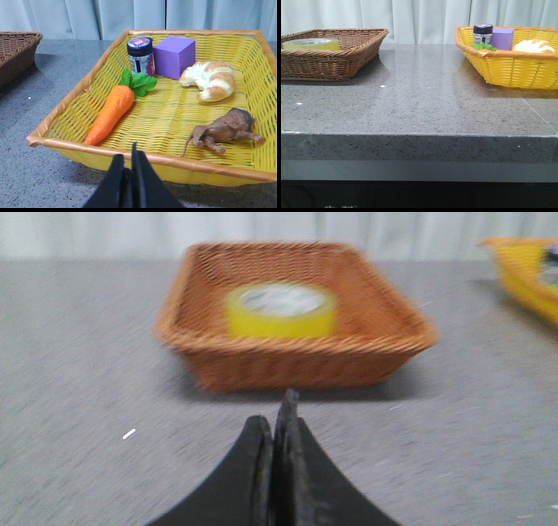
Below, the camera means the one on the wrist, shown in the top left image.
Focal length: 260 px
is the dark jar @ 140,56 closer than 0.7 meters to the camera Yes
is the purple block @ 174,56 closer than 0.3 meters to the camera No
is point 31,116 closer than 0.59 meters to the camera Yes
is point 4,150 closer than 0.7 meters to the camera Yes
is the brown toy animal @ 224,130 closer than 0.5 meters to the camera Yes
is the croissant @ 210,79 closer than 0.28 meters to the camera No
